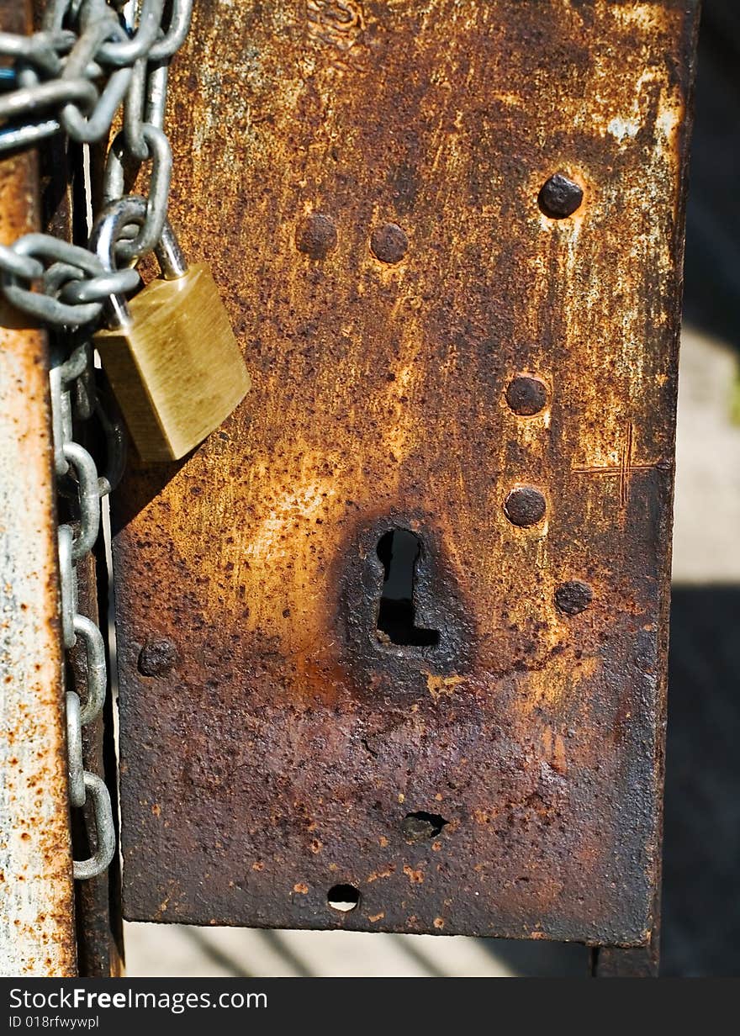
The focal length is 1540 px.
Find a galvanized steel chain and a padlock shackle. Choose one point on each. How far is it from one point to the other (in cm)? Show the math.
Galvanized steel chain: pixel (71, 553), depth ~ 44.8 cm
Padlock shackle: pixel (114, 235), depth ~ 42.9 cm
Gap in the image plane ~ 9.1 cm
Depth gap = 44.8 - 42.9 = 1.9 cm
Straight-line distance = sqrt(gap in the image plane**2 + depth gap**2) = sqrt(9.1**2 + 1.9**2) = 9.3 cm
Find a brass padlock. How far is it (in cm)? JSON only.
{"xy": [167, 346], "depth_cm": 43.6}
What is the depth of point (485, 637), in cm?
50.4
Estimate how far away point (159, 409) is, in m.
0.442
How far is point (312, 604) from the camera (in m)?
0.501
